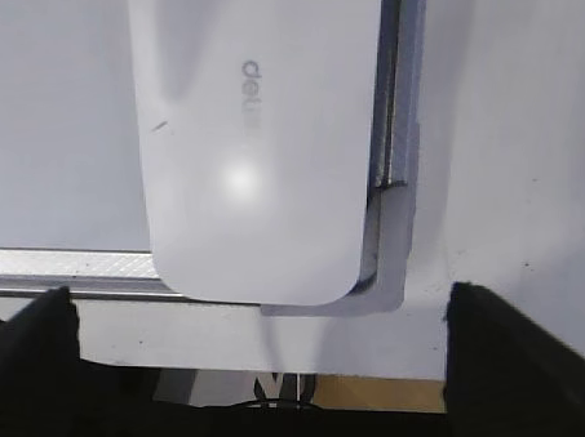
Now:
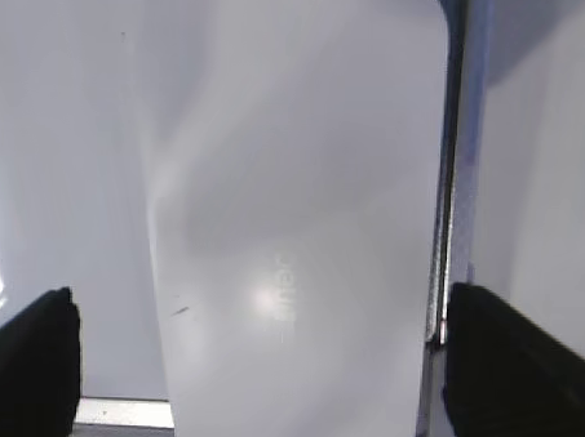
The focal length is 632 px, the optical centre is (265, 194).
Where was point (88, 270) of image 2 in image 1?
[73, 132]
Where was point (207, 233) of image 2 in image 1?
[183, 49]
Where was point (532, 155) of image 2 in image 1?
[471, 14]
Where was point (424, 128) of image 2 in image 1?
out of view
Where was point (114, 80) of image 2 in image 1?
out of view
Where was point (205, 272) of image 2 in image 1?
[182, 87]
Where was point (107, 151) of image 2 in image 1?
[93, 12]
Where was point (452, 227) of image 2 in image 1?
[401, 79]
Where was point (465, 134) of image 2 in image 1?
out of view
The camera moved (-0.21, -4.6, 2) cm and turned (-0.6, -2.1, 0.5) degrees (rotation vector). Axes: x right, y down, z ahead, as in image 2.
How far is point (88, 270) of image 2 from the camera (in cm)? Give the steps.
Same point in image 1: (73, 132)
Lens distortion: small
Without the rotation = (73, 132) rotated by (0.6, 2.1, -0.5) degrees = (97, 128)
Shift in y = 128 − 270 = -142 px
Pixels from centre = 128 − 194 = -66 px
Depth = (focal length × move down − pixels from centre × move ahead) ÷ shift = (632 × (-4.6) − (-66) × 2) ÷ (-142) = (-2907.2 − (-132)) ÷ (-142) = -2775.2 ÷ (-142) = 19.5 cm
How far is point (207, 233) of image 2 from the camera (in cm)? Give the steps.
Same point in image 1: (183, 49)
Lens distortion: small
Without the rotation = (183, 49) rotated by (0.6, 2.1, -0.5) degrees = (205, 43)
Shift in y = 43 − 233 = -190 px
Pixels from centre = 43 − 194 = -151 px
Depth = (focal length × move down − pixels from centre × move ahead) ÷ shift = (632 × (-4.6) − (-151) × 2) ÷ (-190) = (-2907.2 − (-302)) ÷ (-190) = -2605.2 ÷ (-190) = 13.7 cm
